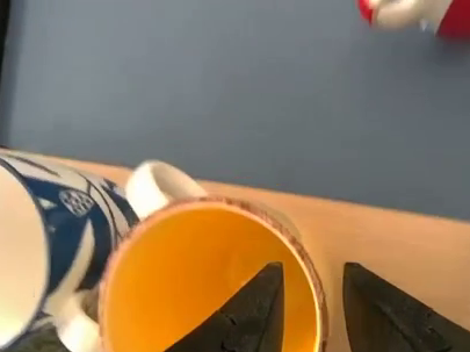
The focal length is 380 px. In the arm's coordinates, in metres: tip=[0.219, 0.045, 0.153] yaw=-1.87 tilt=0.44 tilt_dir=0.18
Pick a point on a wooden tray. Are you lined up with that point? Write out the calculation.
Wooden tray: at (416, 249)
Going straight down, the gripper lands at: (340, 252)
Error right in the image ≈ 0.043 m
Error up in the image ≈ 0.002 m
Image right, in the arm's axes = (cos(yaw), sin(yaw)) = (cos(-1.87), sin(-1.87)) = (-0.295, -0.956)
Image up, in the arm's axes = (-sin(yaw), cos(yaw)) = (0.956, -0.295)
Move = error right × image right + error up × image up = 0.043 × (-0.295, -0.956) + 0.002 × (0.956, -0.295) = (-0.011, -0.042) m
New position = tip + move = (0.219, 0.045) + (-0.011, -0.042) = (0.208, 0.003) m
Length of the move = √((-0.011)² + (-0.042)²) = 0.043 m
Lined up (within 0.02 m)? 0.043 ≥ 0.02, so no
